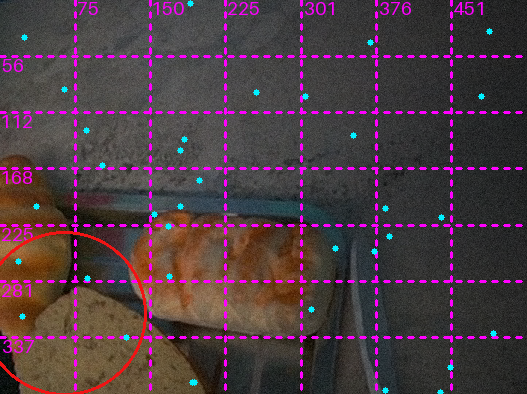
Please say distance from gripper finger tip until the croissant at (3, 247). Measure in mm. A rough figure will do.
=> about 290 millimetres
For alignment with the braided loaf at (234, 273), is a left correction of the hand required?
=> yes
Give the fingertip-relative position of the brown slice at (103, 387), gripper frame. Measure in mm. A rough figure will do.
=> left by 97 millimetres; down by 173 millimetres; forward by 140 millimetres
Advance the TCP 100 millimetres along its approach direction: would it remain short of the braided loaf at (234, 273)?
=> yes
